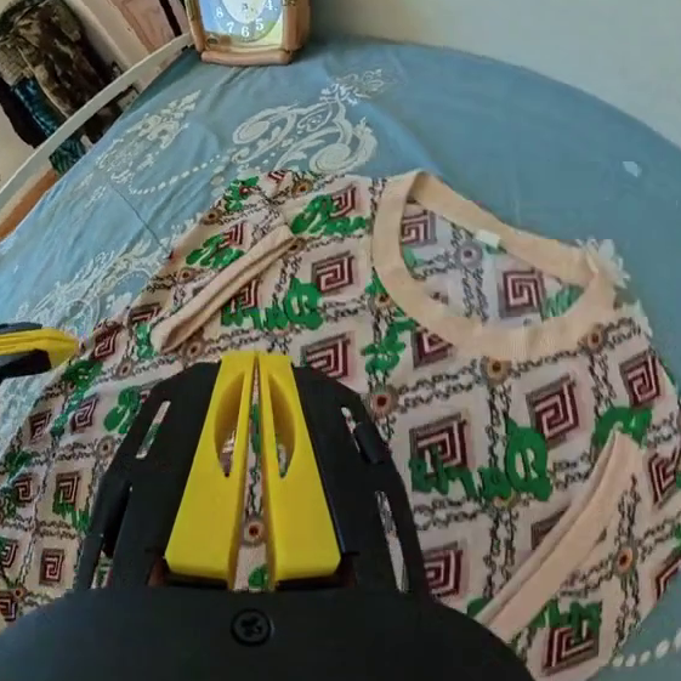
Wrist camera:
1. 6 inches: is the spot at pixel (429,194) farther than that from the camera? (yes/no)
yes
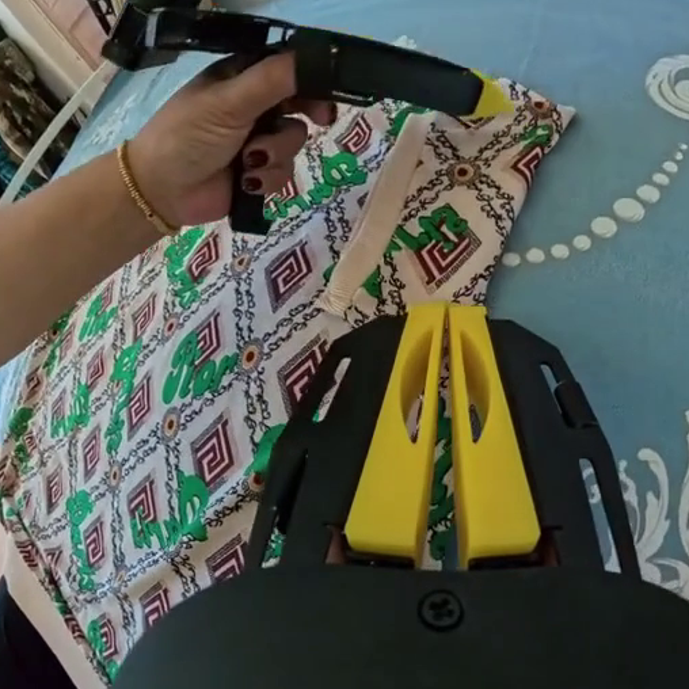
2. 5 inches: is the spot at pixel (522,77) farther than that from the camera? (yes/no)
yes
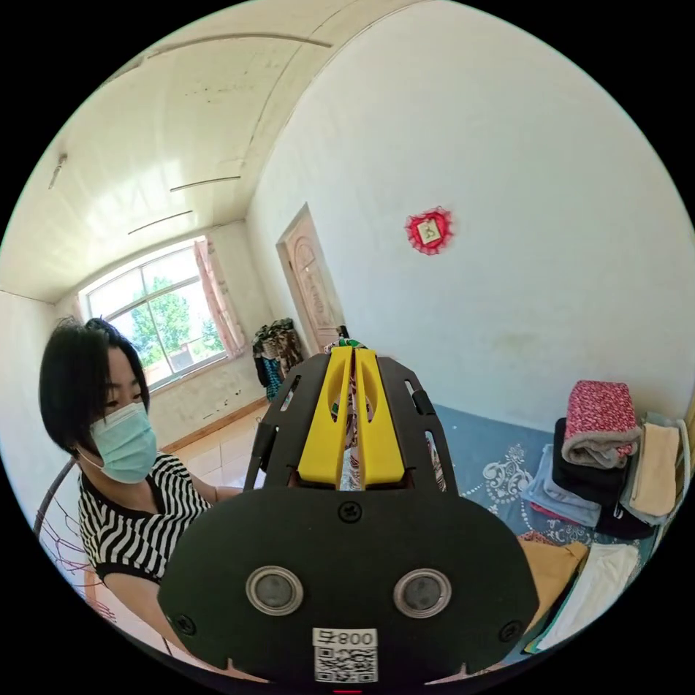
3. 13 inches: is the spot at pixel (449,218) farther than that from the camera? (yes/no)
yes
